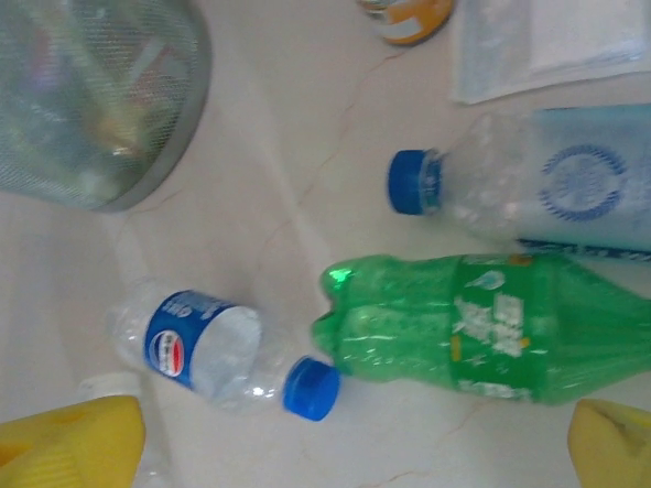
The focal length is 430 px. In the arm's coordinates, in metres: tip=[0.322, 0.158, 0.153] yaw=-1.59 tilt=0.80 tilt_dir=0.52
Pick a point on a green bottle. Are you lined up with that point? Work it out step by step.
Green bottle: pixel (496, 328)
Spot straight below the gripper: (460, 388)
Offset right in the image ≈ 0.017 m
Offset up in the image ≈ 0.022 m
Image right, in the arm's axes = (cos(yaw), sin(yaw)) = (cos(-1.59), sin(-1.59)) = (-0.019, -1.000)
Image up, in the arm's axes = (-sin(yaw), cos(yaw)) = (1.000, -0.019)
Move = offset right × image right + offset up × image up = 0.017 × (-0.019, -1.000) + 0.022 × (1.000, -0.019) = (0.022, -0.017) m
Goal = tip + move = (0.322, 0.158) + (0.022, -0.017) = (0.344, 0.141) m
Distance to move = √(0.022² + (-0.017)²) = 0.028 m
Lined up (within 0.02 m)? 0.028 ≥ 0.02, so no
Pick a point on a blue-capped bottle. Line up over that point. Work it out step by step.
Blue-capped bottle: pixel (212, 348)
Spot straight below the gripper: (460, 388)
Offset right in the image ≈ -0.133 m
Offset up in the image ≈ 0.014 m
Image right, in the arm's axes = (cos(yaw), sin(yaw)) = (cos(-1.59), sin(-1.59)) = (-0.019, -1.000)
Image up, in the arm's axes = (-sin(yaw), cos(yaw)) = (1.000, -0.019)
Move = offset right × image right + offset up × image up = -0.133 × (-0.019, -1.000) + 0.014 × (1.000, -0.019) = (0.017, 0.133) m
Goal = tip + move = (0.322, 0.158) + (0.017, 0.133) = (0.339, 0.291) m
Distance to move = √(0.017² + 0.133²) = 0.134 m
Already lined up (within 0.02 m)? 0.134 ≥ 0.02, so no
